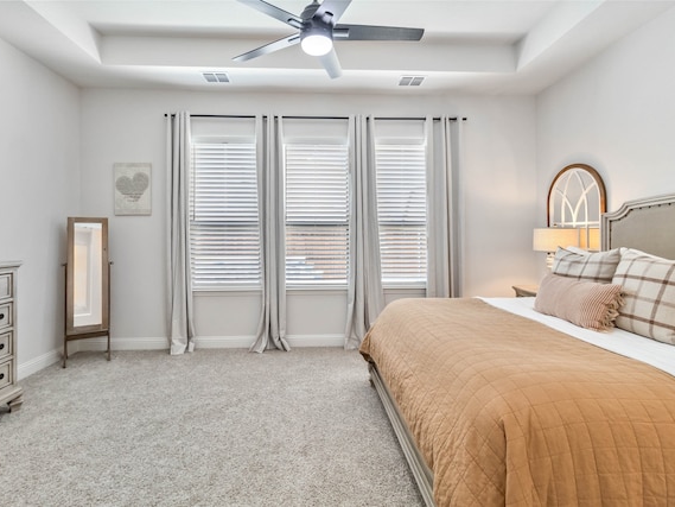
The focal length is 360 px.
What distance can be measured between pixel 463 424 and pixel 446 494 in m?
0.23

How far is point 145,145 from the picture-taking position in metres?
3.79

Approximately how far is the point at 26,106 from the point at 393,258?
3742 millimetres

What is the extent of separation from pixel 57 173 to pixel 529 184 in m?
4.95

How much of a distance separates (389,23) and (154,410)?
11.8ft

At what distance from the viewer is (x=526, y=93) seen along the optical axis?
4076 mm

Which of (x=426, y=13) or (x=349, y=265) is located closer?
(x=426, y=13)

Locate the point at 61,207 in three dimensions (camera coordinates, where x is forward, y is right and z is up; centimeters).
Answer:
(347, -275, 46)

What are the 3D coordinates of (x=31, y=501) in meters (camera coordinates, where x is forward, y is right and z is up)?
(1.56, -1.37, -1.11)

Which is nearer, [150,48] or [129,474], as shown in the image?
[129,474]

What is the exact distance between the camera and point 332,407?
2.48m

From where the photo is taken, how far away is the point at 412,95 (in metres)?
4.04

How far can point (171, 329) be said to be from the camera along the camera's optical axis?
3.74m

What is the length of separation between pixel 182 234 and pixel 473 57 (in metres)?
3.41

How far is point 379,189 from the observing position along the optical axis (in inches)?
160

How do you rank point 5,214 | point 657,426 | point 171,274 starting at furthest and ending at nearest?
point 171,274 → point 5,214 → point 657,426

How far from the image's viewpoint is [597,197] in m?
3.25

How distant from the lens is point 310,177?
13.1ft

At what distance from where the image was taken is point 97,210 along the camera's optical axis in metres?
3.74

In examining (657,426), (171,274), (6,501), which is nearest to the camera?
(657,426)

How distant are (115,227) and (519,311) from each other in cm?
387

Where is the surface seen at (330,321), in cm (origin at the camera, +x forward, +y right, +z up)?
(402, -9, -76)

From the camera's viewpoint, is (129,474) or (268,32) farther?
(268,32)
